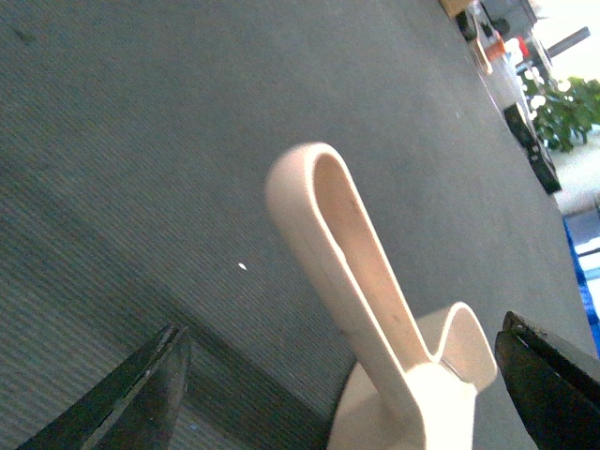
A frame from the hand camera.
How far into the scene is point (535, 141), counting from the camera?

1.196 m.

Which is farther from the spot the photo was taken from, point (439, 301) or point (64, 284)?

Point (439, 301).

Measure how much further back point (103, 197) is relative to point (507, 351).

0.060 m.

